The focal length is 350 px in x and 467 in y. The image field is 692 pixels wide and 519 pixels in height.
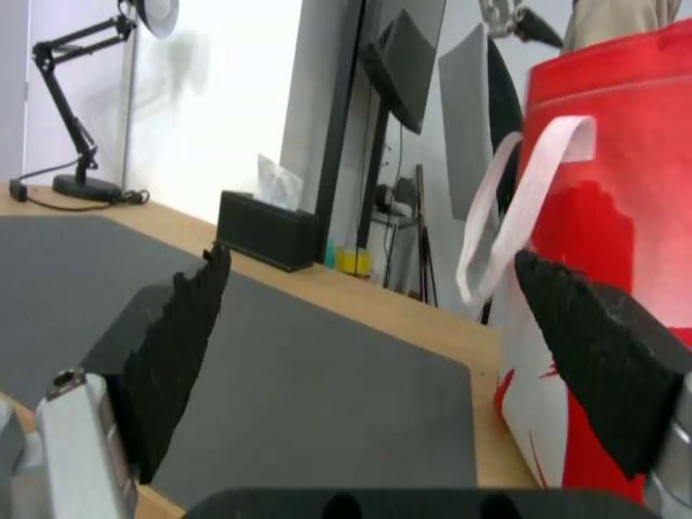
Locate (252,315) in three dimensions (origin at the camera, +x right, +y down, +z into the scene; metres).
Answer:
(-0.142, 0.060, 0.523)

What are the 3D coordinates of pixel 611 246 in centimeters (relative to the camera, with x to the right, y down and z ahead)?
(16.6, -0.8, 21.8)

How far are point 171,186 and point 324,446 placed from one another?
926 mm

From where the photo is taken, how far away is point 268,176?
788mm

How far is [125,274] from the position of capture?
53.3 centimetres

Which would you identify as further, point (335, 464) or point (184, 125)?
point (184, 125)

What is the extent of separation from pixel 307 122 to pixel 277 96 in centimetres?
12.2

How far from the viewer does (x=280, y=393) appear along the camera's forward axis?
376 mm

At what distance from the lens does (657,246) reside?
0.201m

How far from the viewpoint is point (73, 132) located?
0.885 metres

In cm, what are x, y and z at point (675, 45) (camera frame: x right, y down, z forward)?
(17.8, -8.9, 19.0)

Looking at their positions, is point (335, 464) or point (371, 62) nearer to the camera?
point (335, 464)

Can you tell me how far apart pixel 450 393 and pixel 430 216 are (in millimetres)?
2623

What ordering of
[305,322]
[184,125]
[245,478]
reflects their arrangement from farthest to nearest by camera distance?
1. [184,125]
2. [305,322]
3. [245,478]

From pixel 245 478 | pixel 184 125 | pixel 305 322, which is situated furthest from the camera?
pixel 184 125

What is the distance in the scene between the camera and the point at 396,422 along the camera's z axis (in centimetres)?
38.4

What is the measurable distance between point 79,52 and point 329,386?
3.086ft

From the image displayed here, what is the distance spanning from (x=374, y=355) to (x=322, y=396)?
13.2 cm

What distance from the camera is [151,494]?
23.2 cm

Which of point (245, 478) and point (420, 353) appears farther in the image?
point (420, 353)

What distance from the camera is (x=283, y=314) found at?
547 millimetres

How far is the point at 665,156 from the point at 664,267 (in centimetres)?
4.7

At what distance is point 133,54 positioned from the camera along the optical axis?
1039 millimetres
